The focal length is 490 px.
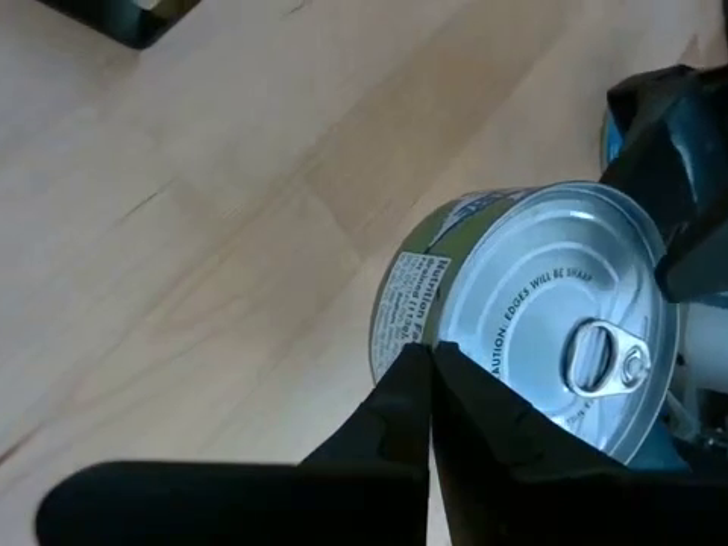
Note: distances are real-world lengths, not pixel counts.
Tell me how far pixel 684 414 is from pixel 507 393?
2.982 m

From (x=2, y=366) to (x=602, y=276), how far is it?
153mm

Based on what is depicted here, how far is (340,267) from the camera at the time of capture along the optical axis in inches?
7.16

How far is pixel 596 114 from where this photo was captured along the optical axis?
294 millimetres

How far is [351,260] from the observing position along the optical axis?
0.185 metres

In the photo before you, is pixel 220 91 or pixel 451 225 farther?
pixel 220 91

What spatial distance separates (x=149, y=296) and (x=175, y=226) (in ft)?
0.070

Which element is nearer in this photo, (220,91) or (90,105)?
(90,105)

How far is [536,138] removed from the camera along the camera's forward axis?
255mm

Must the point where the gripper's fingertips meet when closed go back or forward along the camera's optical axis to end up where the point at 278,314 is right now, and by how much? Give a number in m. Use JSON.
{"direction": "forward", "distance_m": 0.058}

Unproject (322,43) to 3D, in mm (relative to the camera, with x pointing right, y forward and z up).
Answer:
(-14, 167, 78)

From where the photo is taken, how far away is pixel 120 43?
129 millimetres

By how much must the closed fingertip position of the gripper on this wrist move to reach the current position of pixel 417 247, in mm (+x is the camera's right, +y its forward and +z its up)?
(3, 18, 27)

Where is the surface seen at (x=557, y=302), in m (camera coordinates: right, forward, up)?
(0.049, 0.124, -0.007)

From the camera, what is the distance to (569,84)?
270mm

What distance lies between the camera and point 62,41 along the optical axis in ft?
0.396

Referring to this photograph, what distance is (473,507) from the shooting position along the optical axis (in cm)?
6.7

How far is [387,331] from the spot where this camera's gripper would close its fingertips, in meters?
0.014

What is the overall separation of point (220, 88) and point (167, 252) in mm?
51

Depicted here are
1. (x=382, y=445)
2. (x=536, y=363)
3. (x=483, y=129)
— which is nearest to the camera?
(x=382, y=445)

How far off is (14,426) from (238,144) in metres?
0.097

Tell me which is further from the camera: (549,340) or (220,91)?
(220,91)

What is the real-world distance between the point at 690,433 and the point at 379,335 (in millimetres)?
3010

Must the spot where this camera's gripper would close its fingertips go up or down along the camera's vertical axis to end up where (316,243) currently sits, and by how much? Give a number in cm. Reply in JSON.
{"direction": "up", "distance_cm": 3.1}

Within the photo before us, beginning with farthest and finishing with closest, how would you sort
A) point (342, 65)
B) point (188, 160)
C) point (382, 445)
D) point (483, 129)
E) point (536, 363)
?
point (483, 129)
point (342, 65)
point (188, 160)
point (536, 363)
point (382, 445)

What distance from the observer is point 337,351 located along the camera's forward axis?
185 millimetres

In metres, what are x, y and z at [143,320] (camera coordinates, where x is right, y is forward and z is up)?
(-0.062, 0.139, -0.014)
